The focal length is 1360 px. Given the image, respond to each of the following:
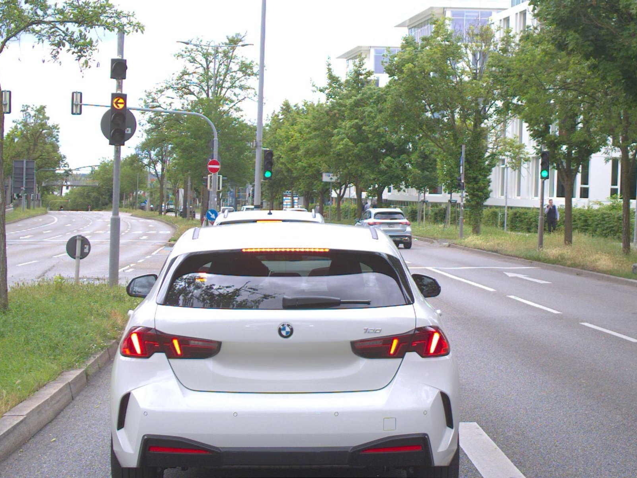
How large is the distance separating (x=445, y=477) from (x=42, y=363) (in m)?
5.47

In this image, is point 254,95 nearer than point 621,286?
No

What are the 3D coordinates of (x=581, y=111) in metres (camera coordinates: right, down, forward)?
(7.41, -3.57, 38.47)

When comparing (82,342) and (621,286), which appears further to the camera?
(621,286)

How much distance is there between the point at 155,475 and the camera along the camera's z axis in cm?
655

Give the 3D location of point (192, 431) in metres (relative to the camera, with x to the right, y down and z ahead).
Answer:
(-0.59, 0.90, 6.43)

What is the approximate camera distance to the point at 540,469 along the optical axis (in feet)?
27.1

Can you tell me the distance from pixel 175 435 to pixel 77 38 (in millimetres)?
9603

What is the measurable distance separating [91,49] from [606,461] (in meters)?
8.53

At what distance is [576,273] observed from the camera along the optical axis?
34428 mm

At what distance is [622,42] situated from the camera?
33.0 meters

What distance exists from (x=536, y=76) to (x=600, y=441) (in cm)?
2955

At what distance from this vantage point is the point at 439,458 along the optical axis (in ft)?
21.3

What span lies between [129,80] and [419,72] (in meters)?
41.5

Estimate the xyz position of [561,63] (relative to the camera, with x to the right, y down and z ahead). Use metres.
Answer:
(6.91, -4.95, 38.73)

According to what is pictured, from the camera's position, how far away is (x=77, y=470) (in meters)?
8.30

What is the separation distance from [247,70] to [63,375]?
67.2m

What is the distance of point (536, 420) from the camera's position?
10.3 metres

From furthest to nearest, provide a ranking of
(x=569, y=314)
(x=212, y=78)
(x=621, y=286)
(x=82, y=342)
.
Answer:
1. (x=212, y=78)
2. (x=621, y=286)
3. (x=569, y=314)
4. (x=82, y=342)

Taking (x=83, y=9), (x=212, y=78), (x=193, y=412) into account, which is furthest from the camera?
(x=212, y=78)

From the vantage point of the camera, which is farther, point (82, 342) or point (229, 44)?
point (229, 44)

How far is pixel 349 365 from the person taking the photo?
6484 millimetres

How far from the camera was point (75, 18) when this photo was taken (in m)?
15.5
